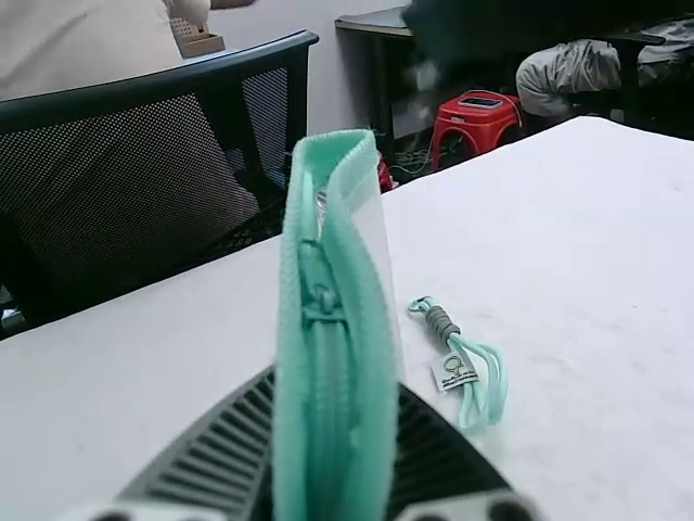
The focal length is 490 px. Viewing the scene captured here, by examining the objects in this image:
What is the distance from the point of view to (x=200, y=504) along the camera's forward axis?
0.081 m

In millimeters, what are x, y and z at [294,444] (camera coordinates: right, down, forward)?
(-8, 35, 91)

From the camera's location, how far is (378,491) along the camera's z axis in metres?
0.089

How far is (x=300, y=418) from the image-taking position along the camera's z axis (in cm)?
9.3

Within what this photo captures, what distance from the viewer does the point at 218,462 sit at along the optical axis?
0.288ft

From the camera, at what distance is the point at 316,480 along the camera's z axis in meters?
0.093

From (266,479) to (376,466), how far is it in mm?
20

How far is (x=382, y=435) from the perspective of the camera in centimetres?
9.3

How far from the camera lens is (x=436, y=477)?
3.45 inches

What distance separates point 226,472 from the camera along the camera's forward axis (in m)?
0.086

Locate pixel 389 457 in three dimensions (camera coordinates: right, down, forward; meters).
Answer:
(0.010, 0.037, 0.091)

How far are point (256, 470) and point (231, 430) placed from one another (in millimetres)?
11

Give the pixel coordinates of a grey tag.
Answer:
(467,375)

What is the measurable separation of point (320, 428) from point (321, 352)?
14 mm

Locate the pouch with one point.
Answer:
(325, 251)
